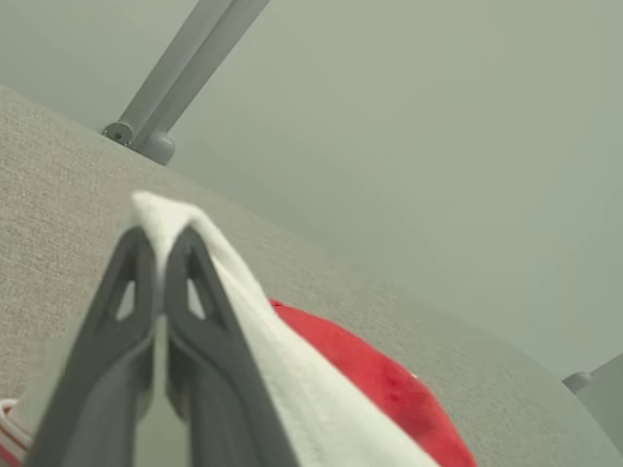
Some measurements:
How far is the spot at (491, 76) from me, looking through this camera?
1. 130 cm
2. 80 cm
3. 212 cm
2
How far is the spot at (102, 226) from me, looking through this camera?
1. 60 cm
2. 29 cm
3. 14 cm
2
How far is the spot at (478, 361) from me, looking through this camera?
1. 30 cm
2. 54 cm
2
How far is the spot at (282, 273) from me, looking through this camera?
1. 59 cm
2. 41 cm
2
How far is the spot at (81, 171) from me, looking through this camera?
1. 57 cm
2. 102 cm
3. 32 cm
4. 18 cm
3
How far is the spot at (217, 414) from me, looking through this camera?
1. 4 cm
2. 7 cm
2
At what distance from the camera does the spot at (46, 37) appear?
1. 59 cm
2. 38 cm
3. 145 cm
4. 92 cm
1
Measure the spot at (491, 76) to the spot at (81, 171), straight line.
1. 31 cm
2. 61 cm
2
